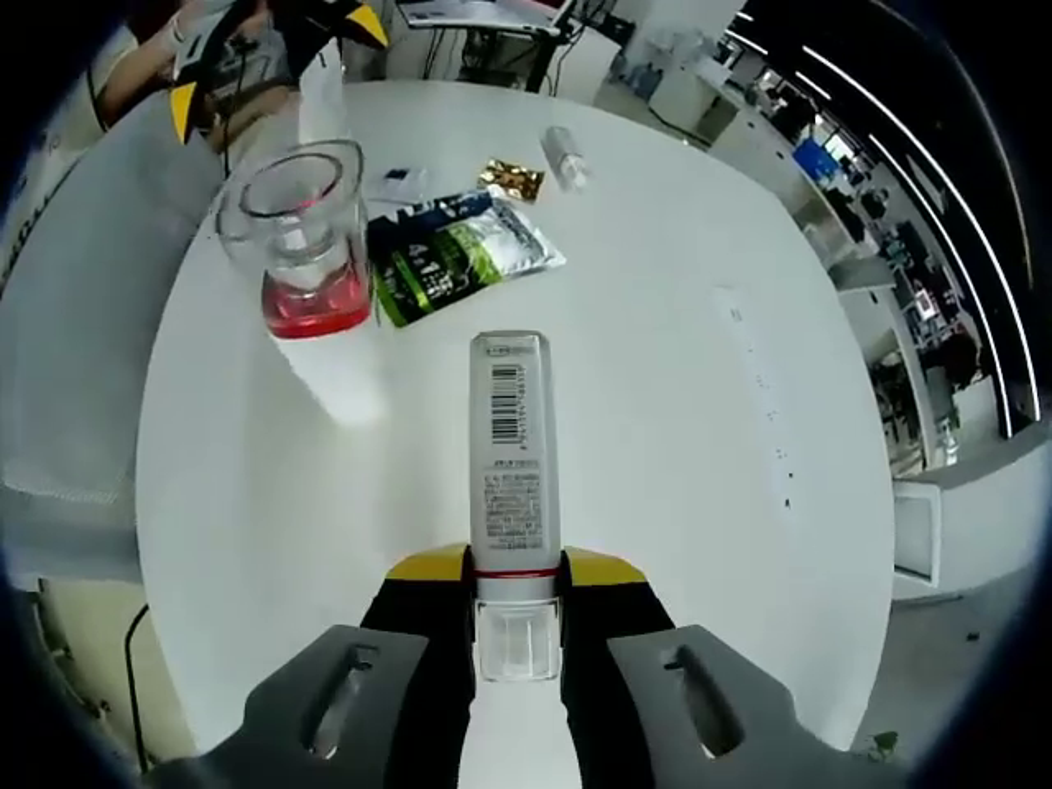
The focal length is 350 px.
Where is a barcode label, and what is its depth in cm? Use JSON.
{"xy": [505, 377], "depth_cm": 11.7}
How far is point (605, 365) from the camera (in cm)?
26.9
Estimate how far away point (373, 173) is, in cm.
28.0
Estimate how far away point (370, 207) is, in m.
0.263
